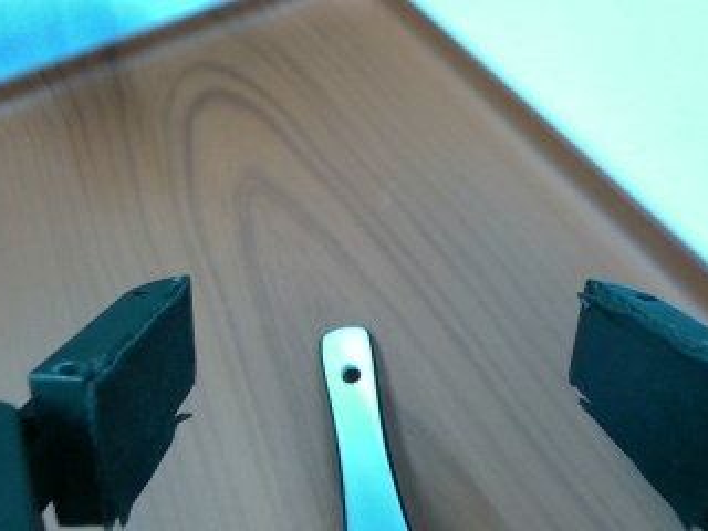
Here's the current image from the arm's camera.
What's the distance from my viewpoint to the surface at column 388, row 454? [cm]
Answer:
14.3 centimetres
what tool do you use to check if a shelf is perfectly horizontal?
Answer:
a spirit level
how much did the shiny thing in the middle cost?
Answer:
can't tell from the photo
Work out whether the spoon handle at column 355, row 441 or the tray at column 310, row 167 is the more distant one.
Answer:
the tray
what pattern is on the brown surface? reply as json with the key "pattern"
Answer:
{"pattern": "wood grain"}
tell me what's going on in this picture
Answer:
a shiny handle with a small hole near its end lies on a brown wood-grain tray, with two dark gripper fingers on either side.
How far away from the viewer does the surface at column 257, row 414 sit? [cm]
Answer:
15.6 centimetres
